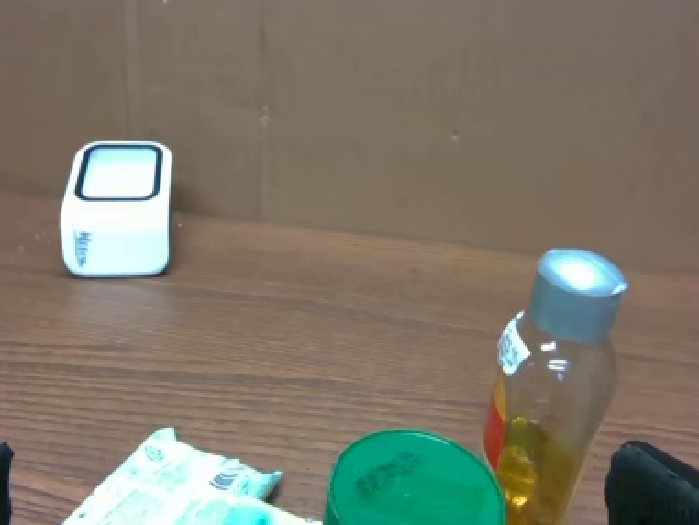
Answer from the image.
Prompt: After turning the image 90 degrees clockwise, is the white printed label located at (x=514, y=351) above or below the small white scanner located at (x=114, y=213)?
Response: below

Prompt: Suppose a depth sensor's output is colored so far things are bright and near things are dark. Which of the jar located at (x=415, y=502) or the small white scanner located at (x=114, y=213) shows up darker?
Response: the jar

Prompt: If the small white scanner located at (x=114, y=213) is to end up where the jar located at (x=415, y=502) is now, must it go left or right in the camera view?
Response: right

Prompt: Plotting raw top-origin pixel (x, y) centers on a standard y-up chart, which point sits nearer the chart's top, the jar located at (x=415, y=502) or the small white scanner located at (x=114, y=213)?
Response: the jar

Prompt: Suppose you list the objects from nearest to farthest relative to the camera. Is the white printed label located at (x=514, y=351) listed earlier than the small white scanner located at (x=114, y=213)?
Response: yes

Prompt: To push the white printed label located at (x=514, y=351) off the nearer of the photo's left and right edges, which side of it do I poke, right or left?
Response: left

